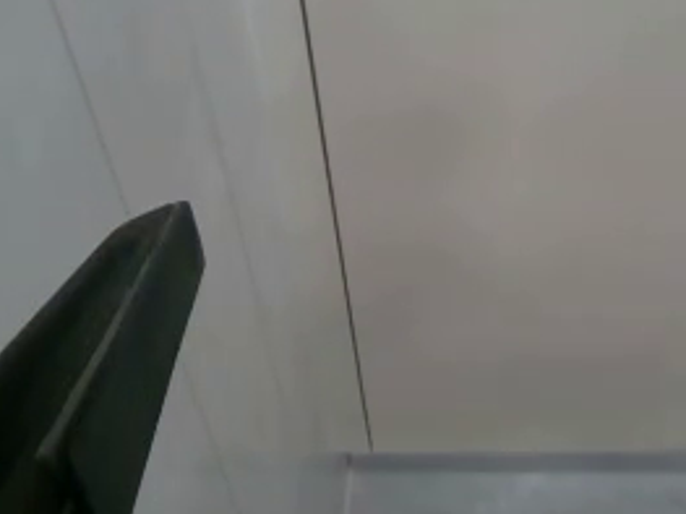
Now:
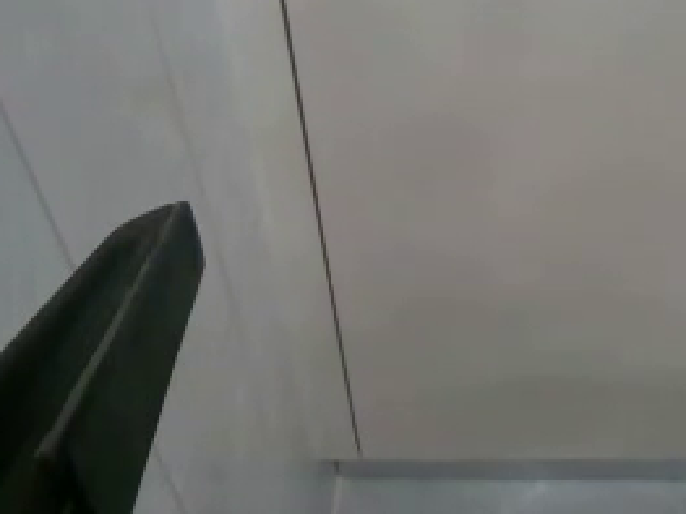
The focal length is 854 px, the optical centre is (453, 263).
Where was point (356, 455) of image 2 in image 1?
[366, 447]
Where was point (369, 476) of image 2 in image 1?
[377, 470]
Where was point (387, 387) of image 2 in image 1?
[394, 389]
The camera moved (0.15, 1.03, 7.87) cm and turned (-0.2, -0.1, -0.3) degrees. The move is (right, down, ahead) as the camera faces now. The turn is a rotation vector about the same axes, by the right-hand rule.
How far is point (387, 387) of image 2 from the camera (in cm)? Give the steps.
Same point in image 1: (394, 389)
Lens distortion: small
Corrected for the turn = (394, 389) rotated by (0.2, 0.1, 0.3) degrees = (395, 386)
Disparity in x = 395 - 387 = 8 px, too small to triangulate
Depth ~ 68.2 cm
